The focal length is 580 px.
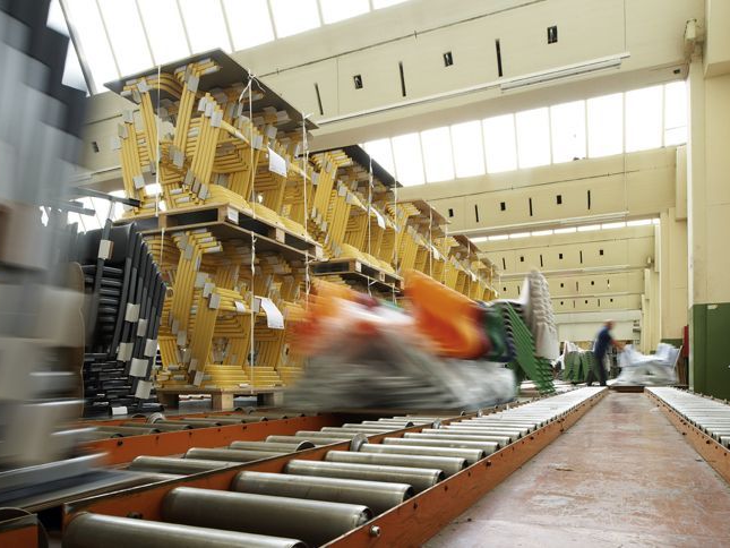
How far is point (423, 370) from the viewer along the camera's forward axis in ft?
15.7

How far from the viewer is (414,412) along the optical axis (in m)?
4.89

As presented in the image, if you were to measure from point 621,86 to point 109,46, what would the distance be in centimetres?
1293

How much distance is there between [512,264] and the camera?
81.4 feet

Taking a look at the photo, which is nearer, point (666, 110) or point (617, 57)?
point (617, 57)

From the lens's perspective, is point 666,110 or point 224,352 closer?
point 224,352

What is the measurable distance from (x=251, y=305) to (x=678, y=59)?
314 inches

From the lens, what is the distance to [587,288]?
28272 millimetres

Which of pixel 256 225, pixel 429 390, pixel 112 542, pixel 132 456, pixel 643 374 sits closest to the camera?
pixel 112 542

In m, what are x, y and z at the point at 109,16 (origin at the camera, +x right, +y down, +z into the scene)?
(-6.65, -6.69, 15.13)

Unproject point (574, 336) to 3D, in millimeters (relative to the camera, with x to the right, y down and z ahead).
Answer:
(10775, 3235, 30084)

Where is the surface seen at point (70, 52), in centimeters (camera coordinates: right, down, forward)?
(-78, -59, 155)

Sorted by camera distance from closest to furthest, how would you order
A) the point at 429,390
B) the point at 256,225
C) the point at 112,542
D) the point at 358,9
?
the point at 112,542, the point at 429,390, the point at 256,225, the point at 358,9

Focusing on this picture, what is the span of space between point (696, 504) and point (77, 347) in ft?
7.82

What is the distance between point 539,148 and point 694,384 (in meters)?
10.9

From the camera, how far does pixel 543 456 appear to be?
369 cm

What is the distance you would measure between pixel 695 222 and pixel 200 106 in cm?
815

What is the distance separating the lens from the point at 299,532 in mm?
1587

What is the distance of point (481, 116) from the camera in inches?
429

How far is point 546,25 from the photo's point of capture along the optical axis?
9789 millimetres

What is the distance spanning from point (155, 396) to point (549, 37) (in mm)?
8378

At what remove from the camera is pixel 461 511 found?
7.26 feet

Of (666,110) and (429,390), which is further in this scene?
(666,110)
